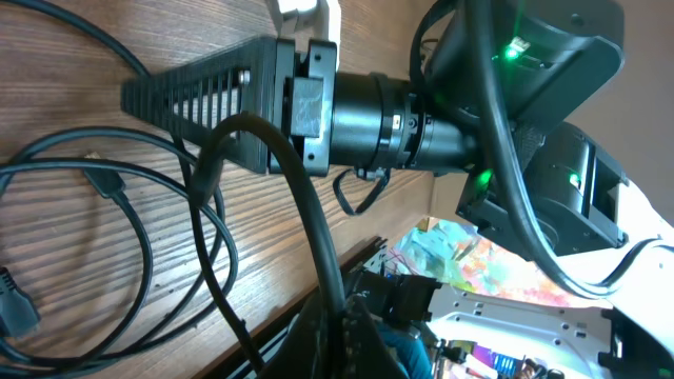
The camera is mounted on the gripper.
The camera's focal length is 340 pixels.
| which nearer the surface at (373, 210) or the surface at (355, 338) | The surface at (355, 338) |
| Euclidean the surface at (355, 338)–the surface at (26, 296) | 8.6in |
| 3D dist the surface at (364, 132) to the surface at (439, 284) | 14.4in |
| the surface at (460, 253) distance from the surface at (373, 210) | 77.3in |
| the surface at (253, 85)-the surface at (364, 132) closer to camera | The surface at (253, 85) |
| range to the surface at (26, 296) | 7.5in |
